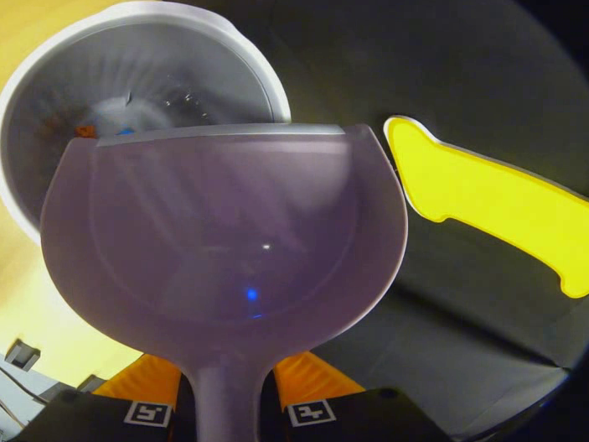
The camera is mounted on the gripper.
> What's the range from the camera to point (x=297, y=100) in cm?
31.0 cm
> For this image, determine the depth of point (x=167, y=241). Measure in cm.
15.0 cm
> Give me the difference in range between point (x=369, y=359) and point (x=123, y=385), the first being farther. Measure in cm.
46.2 cm
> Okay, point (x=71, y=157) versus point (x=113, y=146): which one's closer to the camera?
Point (x=71, y=157)
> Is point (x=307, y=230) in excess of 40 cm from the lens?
No
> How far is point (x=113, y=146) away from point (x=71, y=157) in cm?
3.0 cm
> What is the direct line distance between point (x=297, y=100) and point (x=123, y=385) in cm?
35.1 cm
